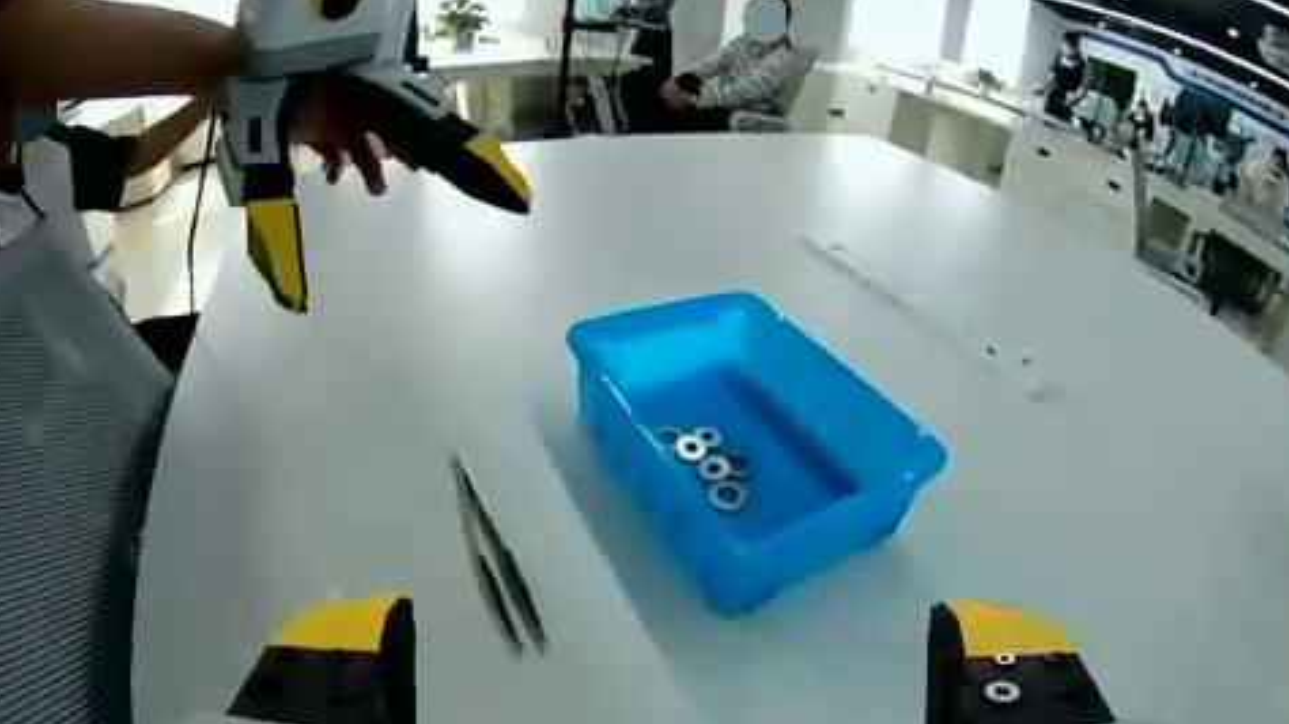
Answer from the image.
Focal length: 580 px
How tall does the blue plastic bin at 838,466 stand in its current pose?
5.3 centimetres.
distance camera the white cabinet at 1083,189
189.2 centimetres.
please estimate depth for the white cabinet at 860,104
312.4 centimetres.
